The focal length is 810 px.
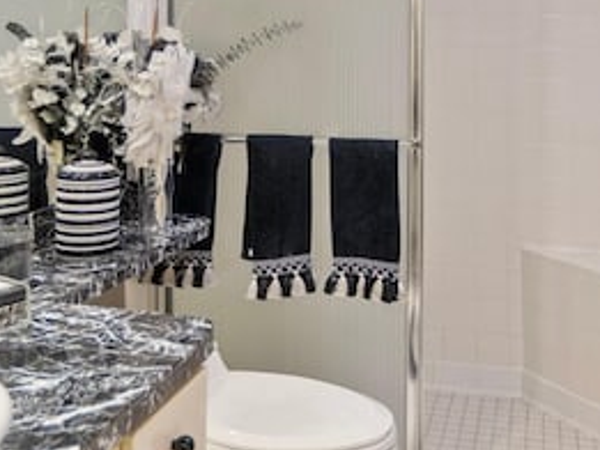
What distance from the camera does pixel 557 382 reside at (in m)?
3.10

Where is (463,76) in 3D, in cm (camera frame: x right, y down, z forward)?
(66, -60, 321)

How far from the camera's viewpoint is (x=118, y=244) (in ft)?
6.53

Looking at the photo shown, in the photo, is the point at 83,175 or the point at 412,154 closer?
the point at 83,175

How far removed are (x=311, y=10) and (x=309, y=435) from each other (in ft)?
3.82

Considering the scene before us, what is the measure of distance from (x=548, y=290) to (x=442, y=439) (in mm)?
699

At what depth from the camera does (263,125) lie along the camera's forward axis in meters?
2.40

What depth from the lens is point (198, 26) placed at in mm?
2425

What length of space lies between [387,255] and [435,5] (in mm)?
1344

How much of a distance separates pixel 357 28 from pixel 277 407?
41.5 inches

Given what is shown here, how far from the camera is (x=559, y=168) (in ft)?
10.4

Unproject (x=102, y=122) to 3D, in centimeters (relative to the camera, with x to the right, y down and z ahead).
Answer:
(-47, -25, 193)

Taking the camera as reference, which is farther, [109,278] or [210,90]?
[210,90]

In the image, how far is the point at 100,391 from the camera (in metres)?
1.14

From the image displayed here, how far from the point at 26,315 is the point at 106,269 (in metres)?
0.34

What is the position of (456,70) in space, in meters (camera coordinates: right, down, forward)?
(0.63, -0.63, 3.22)

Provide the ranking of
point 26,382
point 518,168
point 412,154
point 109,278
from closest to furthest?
point 26,382
point 109,278
point 412,154
point 518,168

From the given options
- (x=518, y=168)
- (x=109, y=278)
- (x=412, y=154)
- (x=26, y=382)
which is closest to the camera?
(x=26, y=382)

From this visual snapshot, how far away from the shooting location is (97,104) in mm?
1913

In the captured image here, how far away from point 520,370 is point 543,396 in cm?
14

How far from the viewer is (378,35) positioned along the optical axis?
226cm

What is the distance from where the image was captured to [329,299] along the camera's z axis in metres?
2.46

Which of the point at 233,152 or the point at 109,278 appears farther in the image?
the point at 233,152
